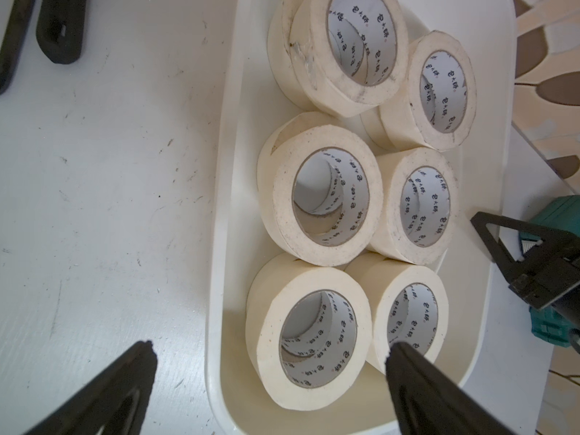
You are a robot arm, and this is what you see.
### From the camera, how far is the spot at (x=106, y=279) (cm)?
Roughly 20.0 cm.

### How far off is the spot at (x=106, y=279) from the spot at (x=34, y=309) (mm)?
Roughly 52 mm.

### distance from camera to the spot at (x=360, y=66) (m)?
Roughly 0.227 m.

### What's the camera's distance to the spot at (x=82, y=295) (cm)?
Roughly 19.3 cm.

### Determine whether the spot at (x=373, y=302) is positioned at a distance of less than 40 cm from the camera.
Yes.

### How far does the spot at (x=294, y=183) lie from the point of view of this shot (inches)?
Roughly 7.7 in.

